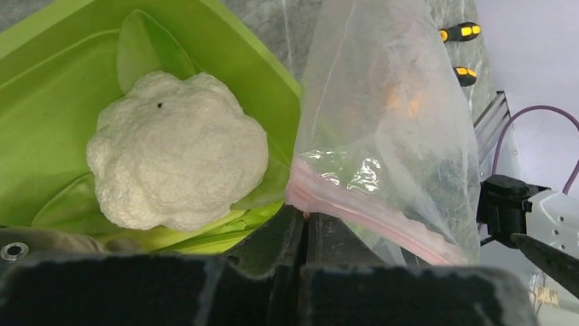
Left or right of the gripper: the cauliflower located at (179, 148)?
Left.
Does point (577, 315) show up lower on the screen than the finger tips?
Yes.
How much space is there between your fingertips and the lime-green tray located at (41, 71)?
19.8 cm.
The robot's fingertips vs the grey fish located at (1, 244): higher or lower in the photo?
Higher.
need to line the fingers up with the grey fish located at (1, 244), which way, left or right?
Left.
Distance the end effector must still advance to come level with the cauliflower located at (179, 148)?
5.8 cm.
